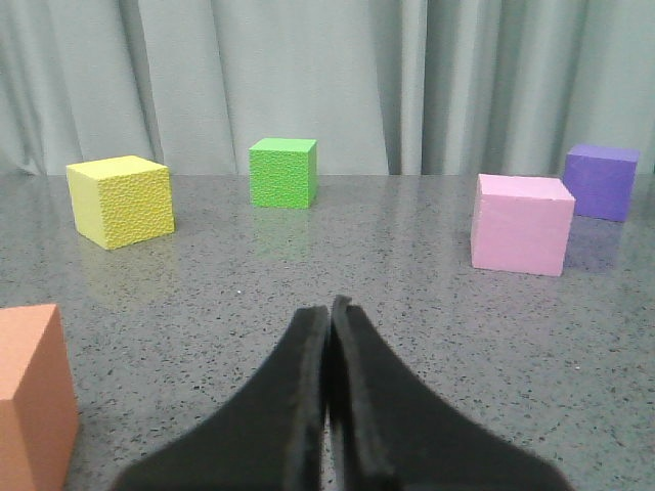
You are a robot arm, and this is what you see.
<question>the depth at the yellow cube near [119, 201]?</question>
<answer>0.403m</answer>
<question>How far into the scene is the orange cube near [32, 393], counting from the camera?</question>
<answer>0.168m</answer>
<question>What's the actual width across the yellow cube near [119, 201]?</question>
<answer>0.083m</answer>
